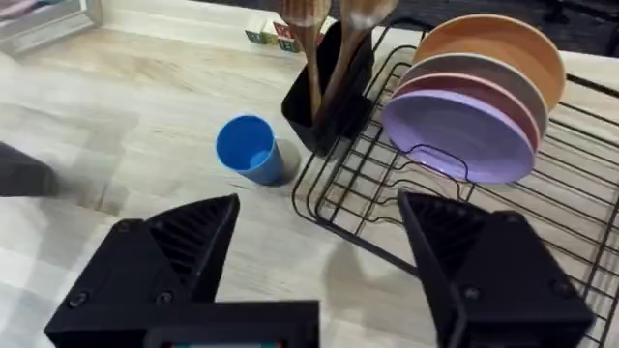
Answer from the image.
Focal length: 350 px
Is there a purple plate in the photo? Yes, there is.
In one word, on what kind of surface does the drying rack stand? Table
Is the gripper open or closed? It is open.
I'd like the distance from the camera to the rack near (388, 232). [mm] Relative to the camera, the rack near (388, 232) sits at a depth of 484 millimeters.
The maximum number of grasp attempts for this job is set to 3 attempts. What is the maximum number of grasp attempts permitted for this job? 3 attempts
